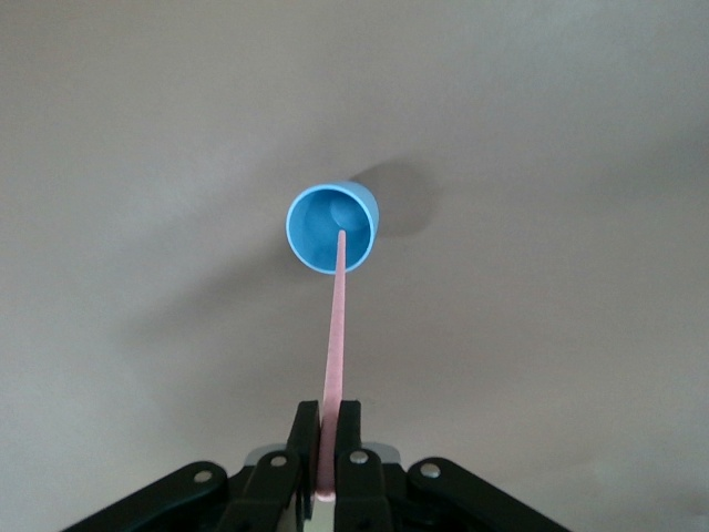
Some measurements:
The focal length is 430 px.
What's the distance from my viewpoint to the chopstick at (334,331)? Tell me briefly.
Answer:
Its depth is about 211 mm.
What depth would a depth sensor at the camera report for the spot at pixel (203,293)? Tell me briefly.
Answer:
About 530 mm.
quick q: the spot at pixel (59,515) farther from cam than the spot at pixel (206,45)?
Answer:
Yes
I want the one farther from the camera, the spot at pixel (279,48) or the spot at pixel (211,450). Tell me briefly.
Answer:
The spot at pixel (211,450) is deeper.
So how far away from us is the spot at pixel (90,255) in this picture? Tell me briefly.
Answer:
It's 545 mm away.
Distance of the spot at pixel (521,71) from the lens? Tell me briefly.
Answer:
Approximately 395 mm.
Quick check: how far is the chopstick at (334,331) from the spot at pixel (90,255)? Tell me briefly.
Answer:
Estimated: 472 mm.
